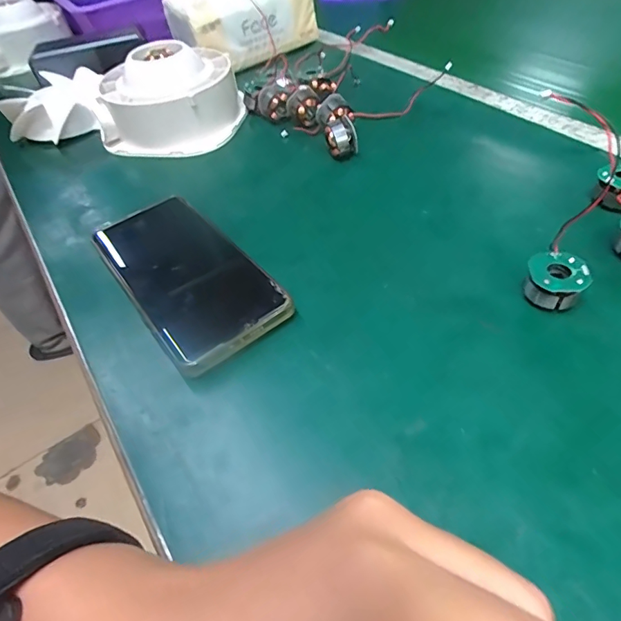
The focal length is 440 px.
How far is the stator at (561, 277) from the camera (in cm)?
25.4
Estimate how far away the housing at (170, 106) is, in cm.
43.2
